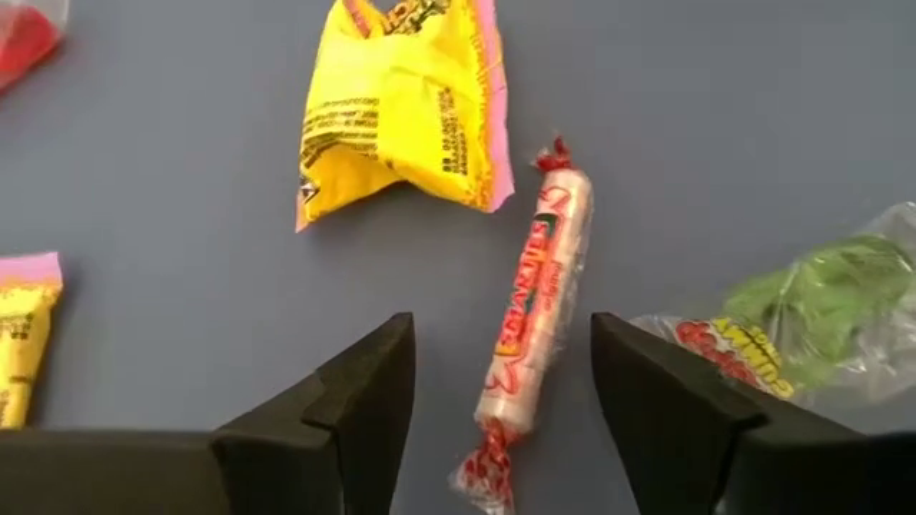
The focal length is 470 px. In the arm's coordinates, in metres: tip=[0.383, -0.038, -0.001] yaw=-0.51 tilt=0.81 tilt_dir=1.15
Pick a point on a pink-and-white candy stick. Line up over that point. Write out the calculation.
Pink-and-white candy stick: at (538, 309)
Where the gripper would land: (504, 342)
Error right in the picture ≈ 0.008 m
Error up in the picture ≈ 0.004 m
Picture right, in the arm's axes = (cos(yaw), sin(yaw)) = (cos(-0.51), sin(-0.51)) = (0.873, -0.488)
Picture up, in the arm's axes = (-sin(yaw), cos(yaw)) = (0.488, 0.873)
Move = error right · picture right + error up · picture up = 0.008 · (0.873, -0.488) + 0.004 · (0.488, 0.873) = (0.009, 0.000) m
Target = tip + move = (0.383, -0.038) + (0.009, 0.000) = (0.392, -0.038) m
Distance to move = √(0.009² + 0.000²) = 0.009 m
Already lined up (within 0.02 m)? 0.009 < 0.02, so yes
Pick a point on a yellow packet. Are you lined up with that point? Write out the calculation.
Yellow packet: at (400, 106)
Where the gripper would land: (504, 342)
Error right in the picture ≈ -0.022 m
Error up in the picture ≈ 0.050 m
Picture right, in the arm's axes = (cos(yaw), sin(yaw)) = (cos(-0.51), sin(-0.51)) = (0.873, -0.488)
Picture up, in the arm's axes = (-sin(yaw), cos(yaw)) = (0.488, 0.873)
Move = error right · picture right + error up · picture up = -0.022 · (0.873, -0.488) + 0.050 · (0.488, 0.873) = (0.005, 0.054) m
Target = tip + move = (0.383, -0.038) + (0.005, 0.054) = (0.388, 0.016) m
Distance to move = √(0.005² + 0.054²) = 0.054 m
Lined up (within 0.02 m)? 0.054 ≥ 0.02, so no
